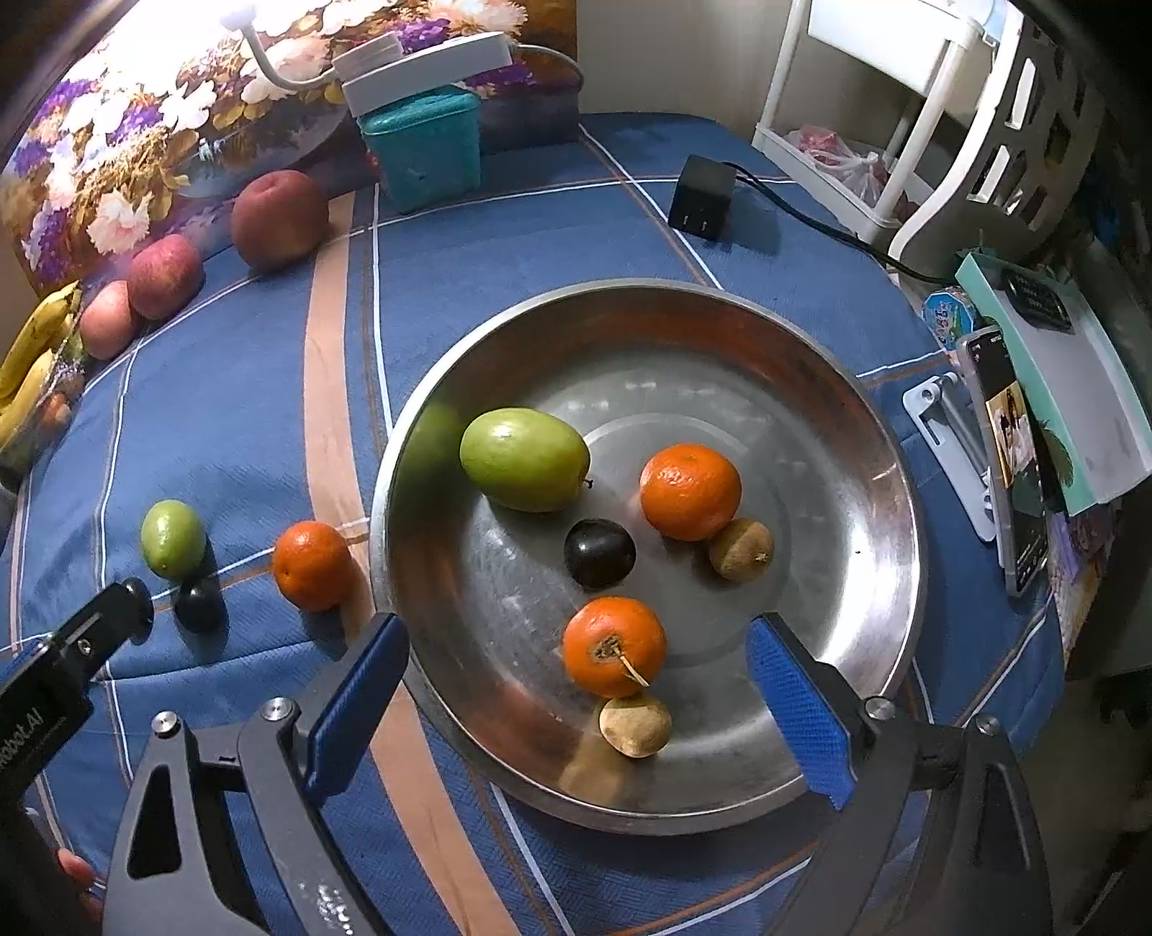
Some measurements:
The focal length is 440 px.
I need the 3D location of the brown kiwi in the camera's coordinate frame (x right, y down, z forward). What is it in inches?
[2.5, 0.8, 6.3]

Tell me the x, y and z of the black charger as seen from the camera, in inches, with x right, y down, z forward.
[3.3, -7.6, 9.1]

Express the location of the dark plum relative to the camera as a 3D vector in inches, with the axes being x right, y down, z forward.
[0.4, 0.8, 6.3]

